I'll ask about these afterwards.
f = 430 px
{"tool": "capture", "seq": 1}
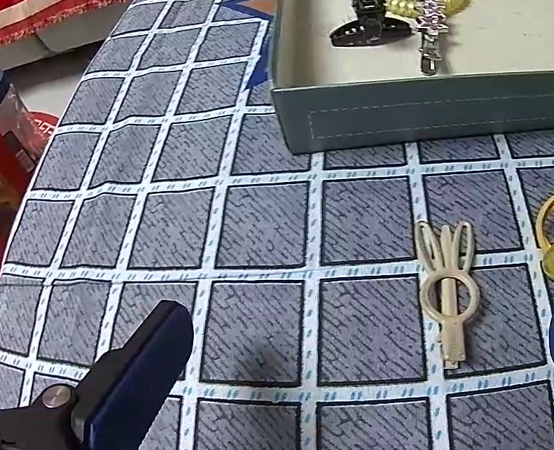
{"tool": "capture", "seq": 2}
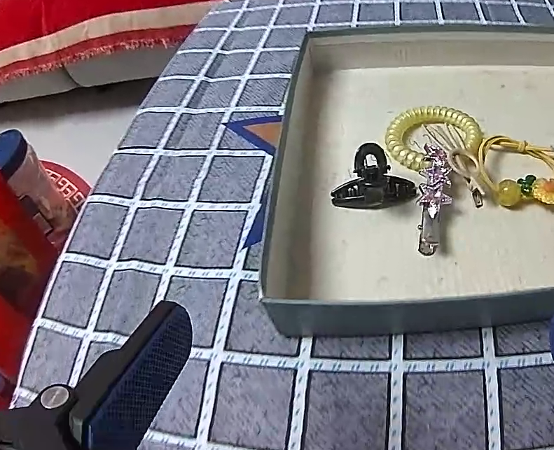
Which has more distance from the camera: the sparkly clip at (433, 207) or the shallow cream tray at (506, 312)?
The sparkly clip.
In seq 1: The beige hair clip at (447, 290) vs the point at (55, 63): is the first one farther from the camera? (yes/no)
No.
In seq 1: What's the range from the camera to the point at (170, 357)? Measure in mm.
~104 mm.
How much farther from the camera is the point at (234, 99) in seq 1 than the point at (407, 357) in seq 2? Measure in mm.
39 mm.
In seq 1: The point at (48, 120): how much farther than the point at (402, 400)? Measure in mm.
~476 mm.
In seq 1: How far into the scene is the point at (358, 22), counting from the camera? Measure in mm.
~205 mm.
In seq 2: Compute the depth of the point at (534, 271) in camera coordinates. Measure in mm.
~176 mm.
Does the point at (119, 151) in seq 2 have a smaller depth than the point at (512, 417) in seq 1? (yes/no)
No.
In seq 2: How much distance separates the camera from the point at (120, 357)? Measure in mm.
~89 mm.
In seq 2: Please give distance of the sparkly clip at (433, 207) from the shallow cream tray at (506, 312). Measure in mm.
~65 mm.
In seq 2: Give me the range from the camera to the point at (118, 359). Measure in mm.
~88 mm.
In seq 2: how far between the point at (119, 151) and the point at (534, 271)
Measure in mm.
~269 mm.
